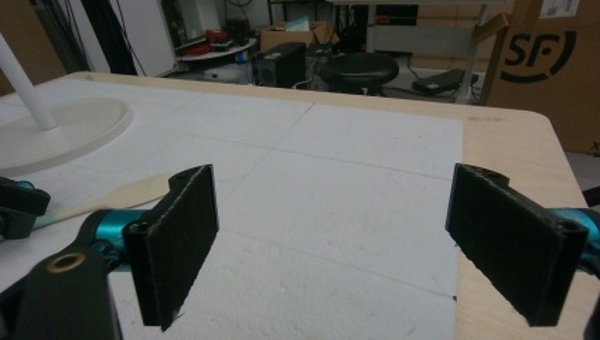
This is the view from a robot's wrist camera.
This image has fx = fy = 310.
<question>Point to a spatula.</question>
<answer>[116, 196]</answer>
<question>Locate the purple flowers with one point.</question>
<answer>purple flowers not visible</answer>
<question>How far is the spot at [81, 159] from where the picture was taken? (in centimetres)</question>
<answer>36.9 cm</answer>
